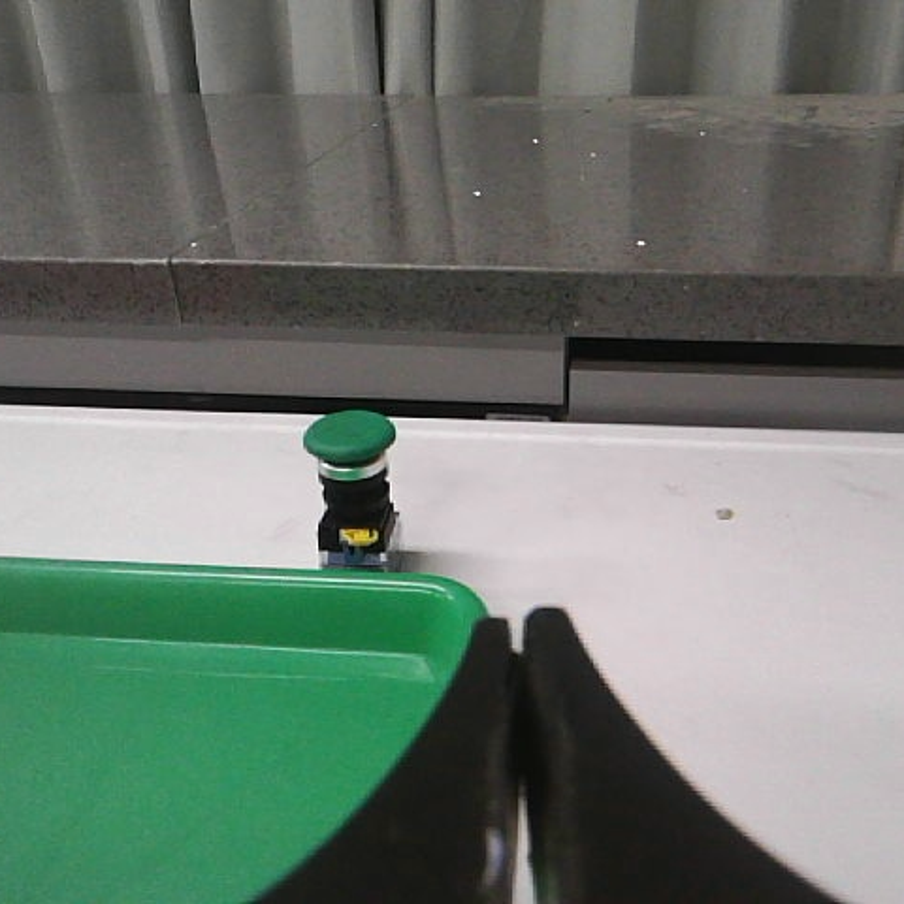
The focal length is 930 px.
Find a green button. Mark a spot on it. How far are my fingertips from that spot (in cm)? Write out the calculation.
Where the fingertips would meet: pixel (535, 684), depth ≈ 11.7 cm
Green button: pixel (349, 437), depth ≈ 38.2 cm
Forward = object depth - fingertip depth = 38.2 - 11.7 = 26.5 cm
Right of the fingertips ≈ -7.0 cm
Down from the fingertips ≈ -2.9 cm
Distance = sqrt(forward^2 + right^2 + down^2) = sqrt(26.5^2 + (-7.0)^2 + (-2.9)^2) = 27.6 cm
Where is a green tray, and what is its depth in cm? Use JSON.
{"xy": [144, 733], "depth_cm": 34.2}
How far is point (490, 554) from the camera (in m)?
0.44
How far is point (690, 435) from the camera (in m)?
0.54
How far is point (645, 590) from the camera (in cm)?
41.2
